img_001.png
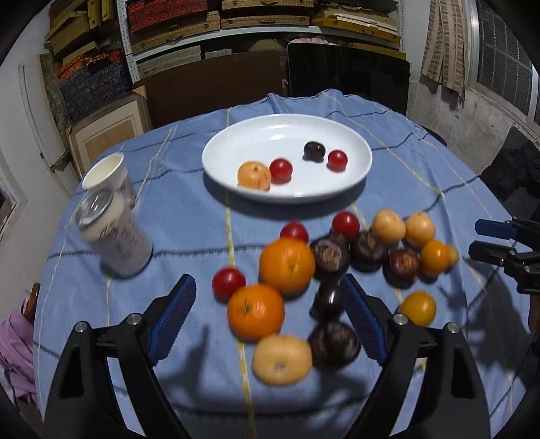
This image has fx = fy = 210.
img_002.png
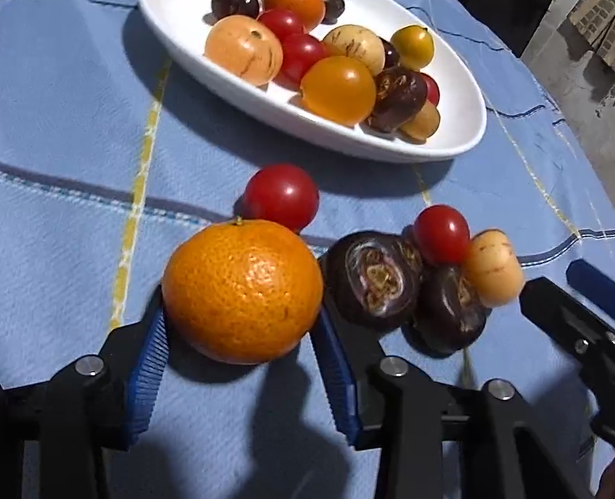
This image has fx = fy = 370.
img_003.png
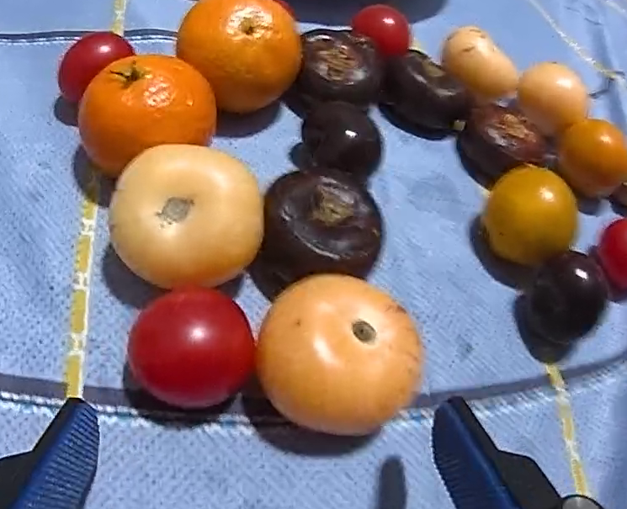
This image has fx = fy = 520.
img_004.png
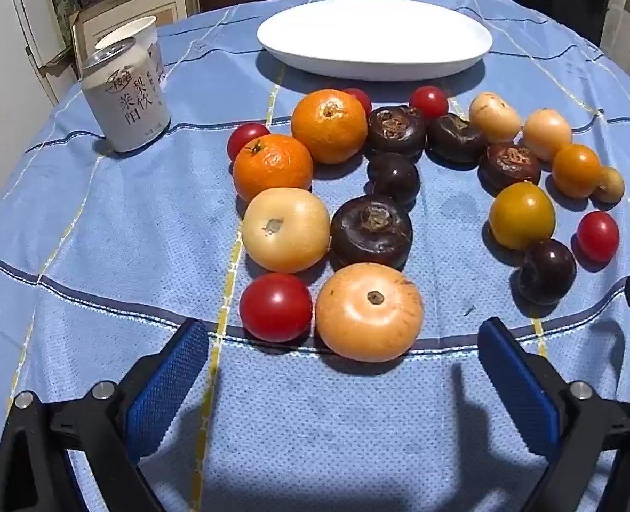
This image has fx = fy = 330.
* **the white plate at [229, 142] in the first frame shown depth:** 34.1 centimeters
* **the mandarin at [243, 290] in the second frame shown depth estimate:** 9.3 centimeters
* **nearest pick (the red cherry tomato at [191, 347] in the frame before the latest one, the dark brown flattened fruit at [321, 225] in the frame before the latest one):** The red cherry tomato
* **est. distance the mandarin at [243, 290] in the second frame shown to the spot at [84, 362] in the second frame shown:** 4.3 centimeters
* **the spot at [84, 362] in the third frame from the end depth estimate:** 7.1 centimeters
